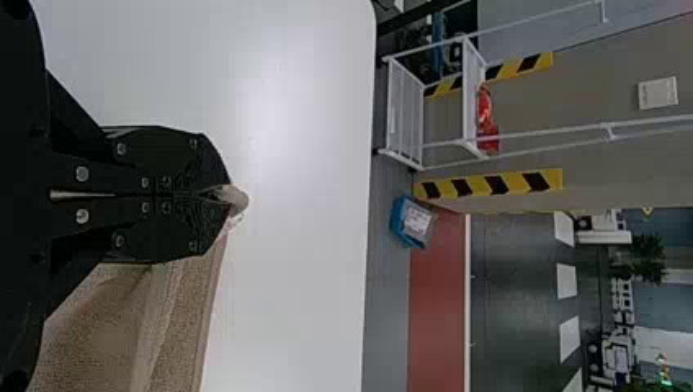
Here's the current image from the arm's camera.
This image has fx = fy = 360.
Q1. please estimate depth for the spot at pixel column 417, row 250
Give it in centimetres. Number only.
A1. 220

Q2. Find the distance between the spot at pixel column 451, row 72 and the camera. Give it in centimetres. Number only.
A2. 219

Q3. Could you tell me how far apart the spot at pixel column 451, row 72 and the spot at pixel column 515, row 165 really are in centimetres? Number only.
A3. 77

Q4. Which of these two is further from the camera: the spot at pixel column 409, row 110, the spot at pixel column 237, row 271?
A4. spot at pixel column 409, row 110

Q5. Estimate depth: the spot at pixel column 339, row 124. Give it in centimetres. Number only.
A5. 43

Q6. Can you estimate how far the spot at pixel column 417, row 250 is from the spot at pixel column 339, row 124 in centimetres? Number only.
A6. 188

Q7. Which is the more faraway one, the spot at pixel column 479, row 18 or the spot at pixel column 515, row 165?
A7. spot at pixel column 479, row 18

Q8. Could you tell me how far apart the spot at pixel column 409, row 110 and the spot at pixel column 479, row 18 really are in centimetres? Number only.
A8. 69

